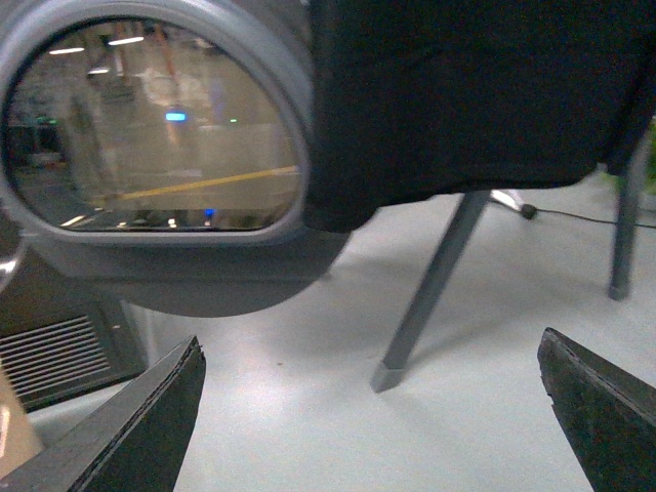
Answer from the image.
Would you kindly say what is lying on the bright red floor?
The floor is pale grey, not red.
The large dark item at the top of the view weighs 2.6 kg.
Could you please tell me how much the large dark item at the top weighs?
The large dark item weighs 2.6 kg.
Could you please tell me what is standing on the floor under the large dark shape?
Grey metal legs are standing on the floor under the large dark shape.
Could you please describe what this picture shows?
It shows a blurry indoor space with a pale floor, a large dark shape above grey legs, a rounded grey-framed see-through panel, and two dark gripper fingers at the bottom.
I'd like the distance from the camera to the point at (413, 386). (in cm) Answer in JSON.
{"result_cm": 79}
